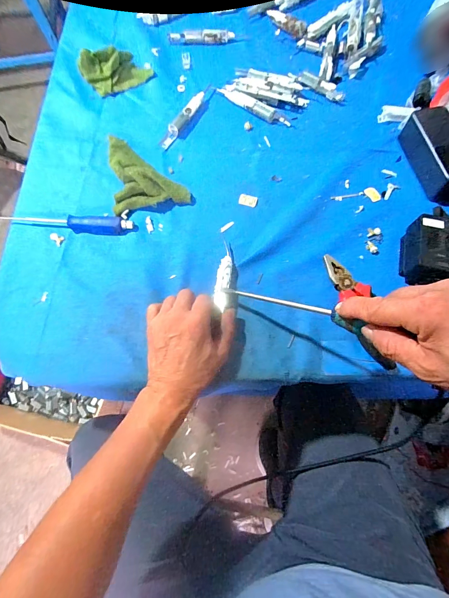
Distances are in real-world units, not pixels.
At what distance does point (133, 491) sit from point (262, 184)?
0.422m

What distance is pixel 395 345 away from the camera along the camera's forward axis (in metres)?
0.235

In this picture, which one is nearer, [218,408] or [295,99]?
[295,99]

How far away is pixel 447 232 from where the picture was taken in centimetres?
38.3

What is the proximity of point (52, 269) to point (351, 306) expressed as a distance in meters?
0.378

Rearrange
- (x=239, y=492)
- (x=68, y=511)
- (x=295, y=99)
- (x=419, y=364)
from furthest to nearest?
(x=239, y=492) → (x=295, y=99) → (x=68, y=511) → (x=419, y=364)

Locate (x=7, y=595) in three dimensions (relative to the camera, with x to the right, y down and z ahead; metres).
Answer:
(-0.156, 0.214, 0.224)

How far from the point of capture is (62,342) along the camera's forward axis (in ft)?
1.268

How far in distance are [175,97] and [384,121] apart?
353 mm

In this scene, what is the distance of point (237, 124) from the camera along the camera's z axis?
507mm

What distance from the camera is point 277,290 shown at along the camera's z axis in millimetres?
410

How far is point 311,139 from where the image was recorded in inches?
19.75

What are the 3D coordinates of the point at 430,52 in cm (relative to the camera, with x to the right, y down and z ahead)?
(34.7, -41.5, 52.2)

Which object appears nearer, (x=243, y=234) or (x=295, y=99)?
(x=243, y=234)

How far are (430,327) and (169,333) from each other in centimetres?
24.0

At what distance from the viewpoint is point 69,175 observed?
1.571 feet

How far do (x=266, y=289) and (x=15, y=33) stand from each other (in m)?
2.462

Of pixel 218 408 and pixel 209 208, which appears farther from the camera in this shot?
pixel 218 408

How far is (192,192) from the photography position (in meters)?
0.466

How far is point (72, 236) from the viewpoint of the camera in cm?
44.1

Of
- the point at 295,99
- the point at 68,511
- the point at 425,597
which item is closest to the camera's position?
the point at 68,511

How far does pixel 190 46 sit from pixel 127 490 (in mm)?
702

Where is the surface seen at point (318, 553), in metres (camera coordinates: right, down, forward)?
(0.120, 0.325, 0.397)
